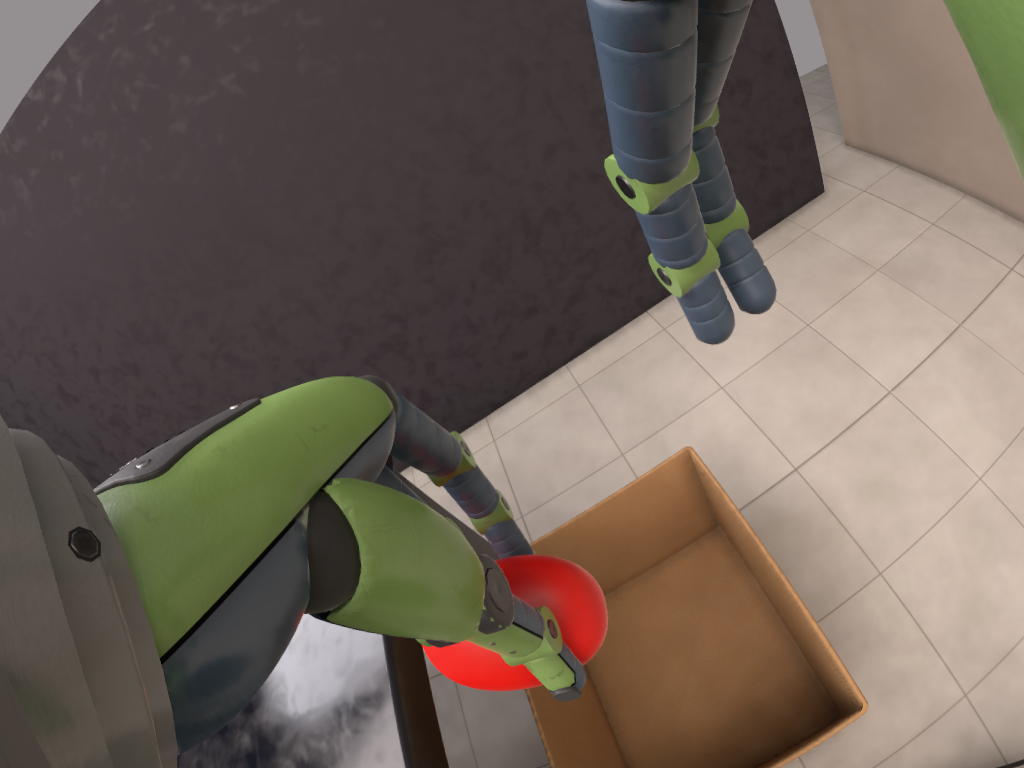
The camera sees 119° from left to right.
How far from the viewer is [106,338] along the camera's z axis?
3.609ft

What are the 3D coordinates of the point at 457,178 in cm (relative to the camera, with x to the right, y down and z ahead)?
(-13.8, -52.0, 117.3)

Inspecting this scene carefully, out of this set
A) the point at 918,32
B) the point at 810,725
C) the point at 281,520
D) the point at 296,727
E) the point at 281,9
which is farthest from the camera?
the point at 918,32

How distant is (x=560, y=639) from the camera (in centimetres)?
14.8

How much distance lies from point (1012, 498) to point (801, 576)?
518mm

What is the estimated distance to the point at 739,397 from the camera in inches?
46.76

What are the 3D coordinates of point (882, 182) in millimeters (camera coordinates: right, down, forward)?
(1353, -736, 1344)

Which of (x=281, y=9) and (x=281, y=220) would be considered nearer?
(x=281, y=9)

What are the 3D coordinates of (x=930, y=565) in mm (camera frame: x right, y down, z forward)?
(824, 357, 679)

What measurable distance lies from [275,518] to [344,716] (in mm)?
355

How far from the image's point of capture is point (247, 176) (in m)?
1.012

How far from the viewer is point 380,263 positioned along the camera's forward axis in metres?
1.249

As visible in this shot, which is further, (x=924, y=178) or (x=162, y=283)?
(x=924, y=178)

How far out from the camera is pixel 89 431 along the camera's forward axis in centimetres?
123.3

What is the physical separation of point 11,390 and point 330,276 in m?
1.248

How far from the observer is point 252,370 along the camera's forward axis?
1.313 metres

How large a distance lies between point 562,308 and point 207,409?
1.153m

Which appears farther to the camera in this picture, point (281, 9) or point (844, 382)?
point (844, 382)

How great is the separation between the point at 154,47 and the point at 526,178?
3.351ft

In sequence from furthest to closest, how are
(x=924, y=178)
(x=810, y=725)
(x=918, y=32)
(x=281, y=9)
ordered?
1. (x=924, y=178)
2. (x=918, y=32)
3. (x=281, y=9)
4. (x=810, y=725)

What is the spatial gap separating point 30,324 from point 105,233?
1.442 ft

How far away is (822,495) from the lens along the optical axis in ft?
2.989

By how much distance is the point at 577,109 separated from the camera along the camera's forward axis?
1138 mm
